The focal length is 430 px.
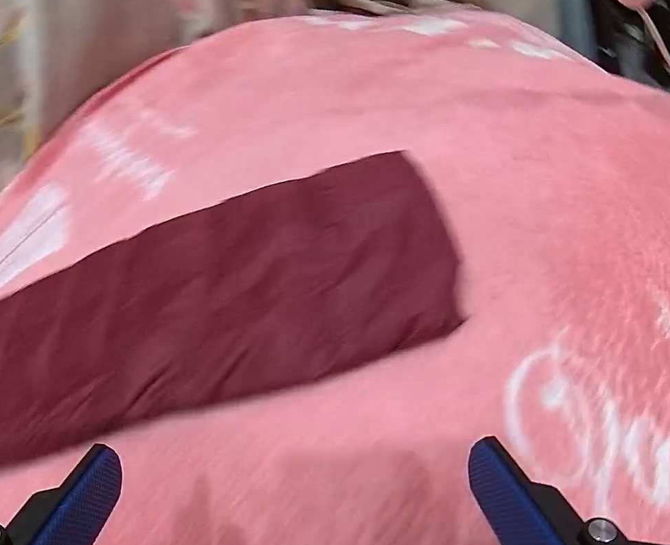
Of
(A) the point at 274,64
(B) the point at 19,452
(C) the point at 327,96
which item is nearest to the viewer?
(B) the point at 19,452

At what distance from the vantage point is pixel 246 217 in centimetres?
24.9

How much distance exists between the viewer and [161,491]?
152 mm

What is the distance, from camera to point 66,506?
0.220 ft

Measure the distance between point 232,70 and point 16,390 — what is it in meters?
0.406

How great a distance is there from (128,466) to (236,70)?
1.430 ft

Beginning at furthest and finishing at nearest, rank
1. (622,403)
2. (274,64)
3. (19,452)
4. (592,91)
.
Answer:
(274,64)
(592,91)
(19,452)
(622,403)

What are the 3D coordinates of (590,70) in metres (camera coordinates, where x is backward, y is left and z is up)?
(-0.307, -0.237, 0.190)

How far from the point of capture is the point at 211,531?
136 mm

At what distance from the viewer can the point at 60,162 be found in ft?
1.443

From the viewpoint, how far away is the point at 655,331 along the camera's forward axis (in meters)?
0.144

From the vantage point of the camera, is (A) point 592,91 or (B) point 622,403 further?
(A) point 592,91

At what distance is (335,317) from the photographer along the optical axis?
18.7 centimetres

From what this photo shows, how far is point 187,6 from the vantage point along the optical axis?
0.498 metres

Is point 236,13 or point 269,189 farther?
point 236,13

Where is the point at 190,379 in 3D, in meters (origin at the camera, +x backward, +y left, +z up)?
(-0.185, 0.067, -0.049)

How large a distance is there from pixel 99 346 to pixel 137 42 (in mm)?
466

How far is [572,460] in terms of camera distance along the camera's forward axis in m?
0.123

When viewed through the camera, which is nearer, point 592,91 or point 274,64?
point 592,91

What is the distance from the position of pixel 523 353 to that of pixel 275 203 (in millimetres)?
162

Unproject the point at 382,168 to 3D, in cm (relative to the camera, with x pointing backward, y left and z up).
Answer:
(-25.5, -2.9, 6.4)

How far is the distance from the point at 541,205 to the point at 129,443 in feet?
0.788

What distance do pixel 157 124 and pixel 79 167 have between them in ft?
0.348
